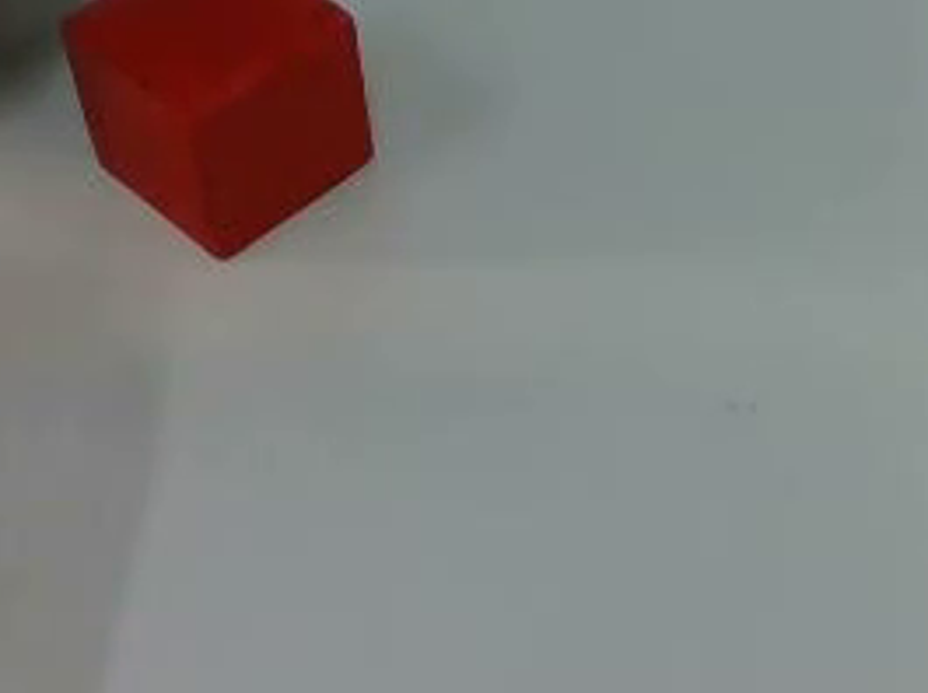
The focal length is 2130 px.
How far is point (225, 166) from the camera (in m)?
0.498
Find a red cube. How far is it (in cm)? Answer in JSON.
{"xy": [222, 85], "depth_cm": 48.9}
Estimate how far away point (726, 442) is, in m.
0.481
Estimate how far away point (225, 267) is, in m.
0.515
